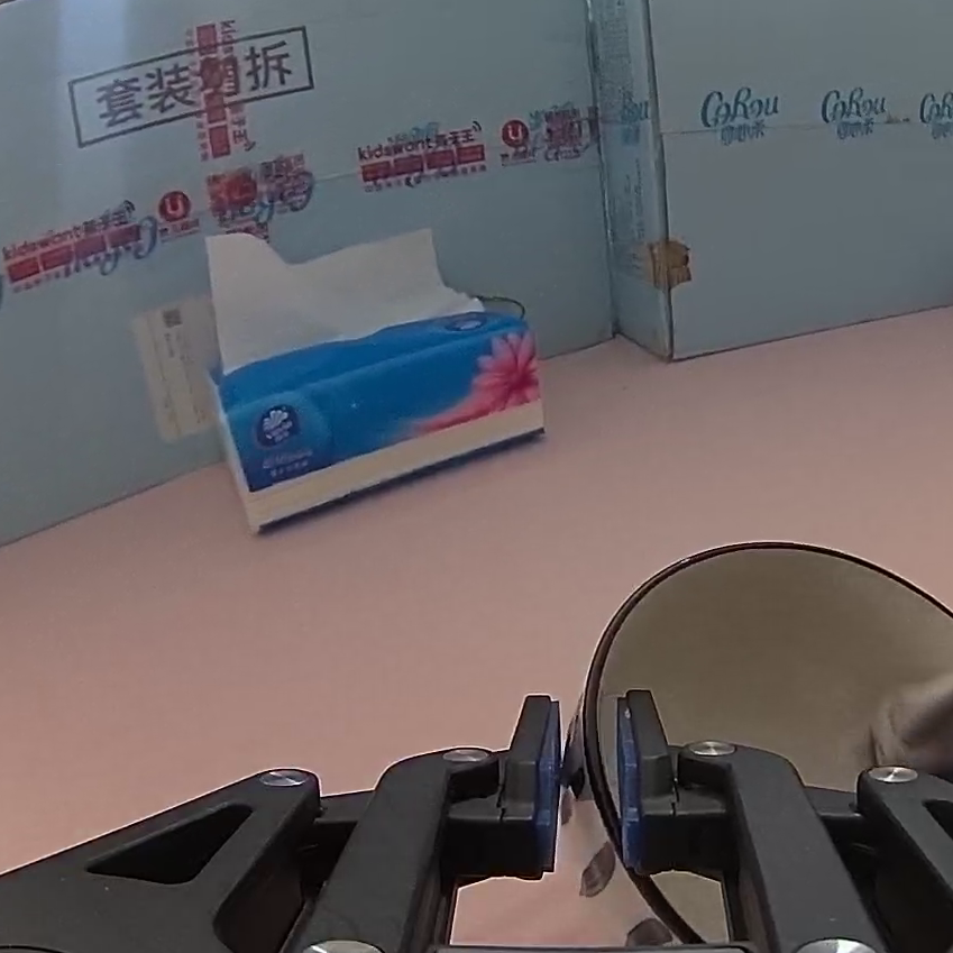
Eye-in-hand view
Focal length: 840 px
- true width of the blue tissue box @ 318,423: 0.069 m.
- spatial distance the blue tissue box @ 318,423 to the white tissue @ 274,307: 0.073 m.
